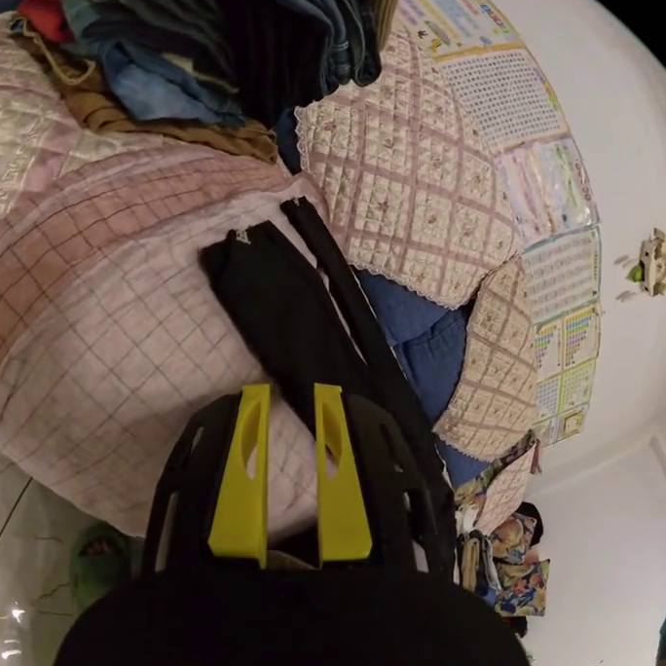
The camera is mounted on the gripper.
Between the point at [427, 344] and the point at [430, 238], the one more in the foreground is the point at [430, 238].
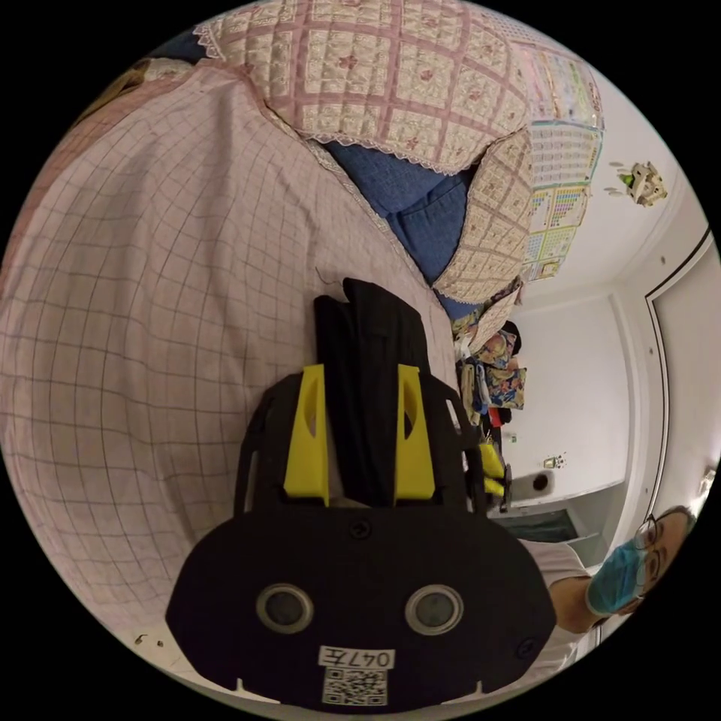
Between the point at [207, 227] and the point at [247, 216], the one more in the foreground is the point at [207, 227].
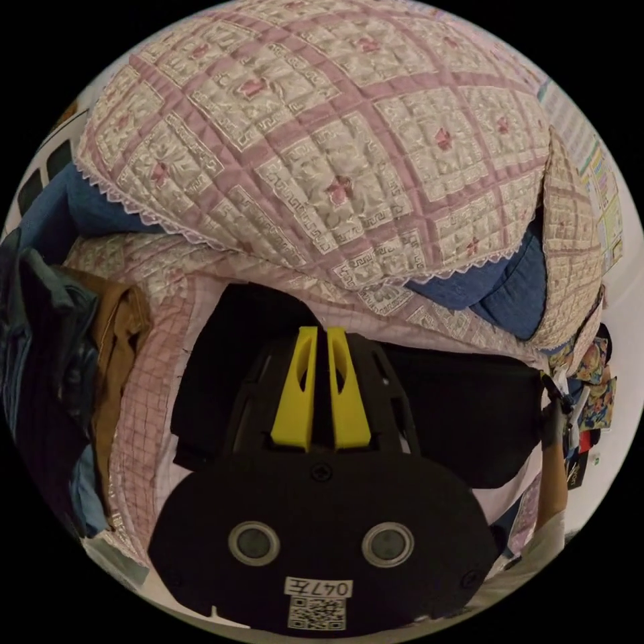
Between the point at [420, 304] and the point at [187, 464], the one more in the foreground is the point at [187, 464].
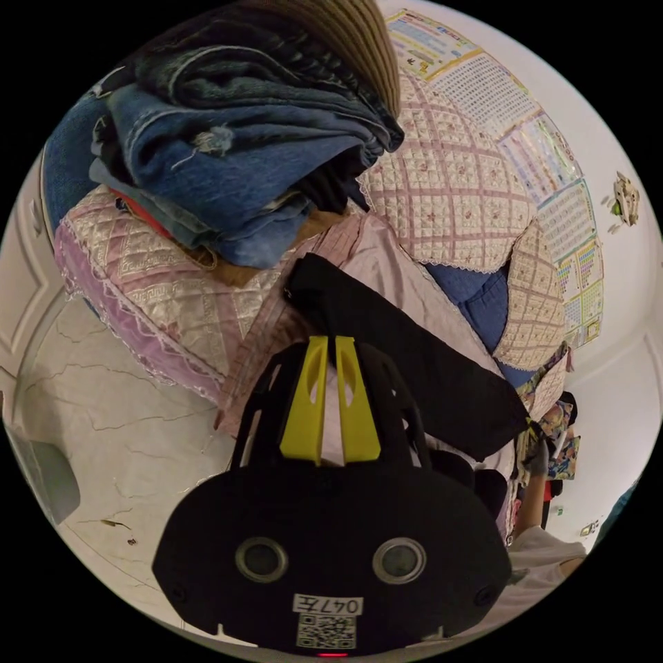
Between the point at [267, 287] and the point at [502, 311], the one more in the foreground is the point at [267, 287].
